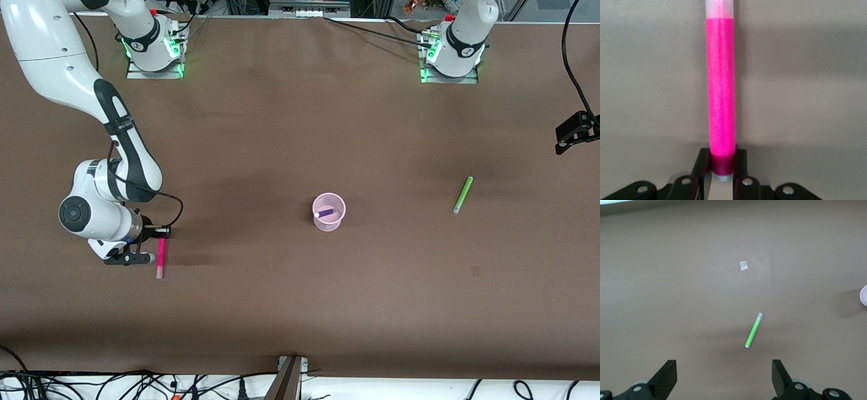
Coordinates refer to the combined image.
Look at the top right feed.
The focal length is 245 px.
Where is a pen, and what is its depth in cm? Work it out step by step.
Location: (721, 94)
Edge pixels: (707, 64), (734, 63)
Size in pixels = √((734 - 707)² + (64 - 63)²) = 27 px
Actual size ≈ 1.5 cm
Distance = focal length × actual size / size in pixels = 245 × 1.5 / 27 = 13.6 cm
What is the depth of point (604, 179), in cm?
18.1
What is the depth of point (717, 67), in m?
0.13
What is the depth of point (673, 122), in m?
0.16
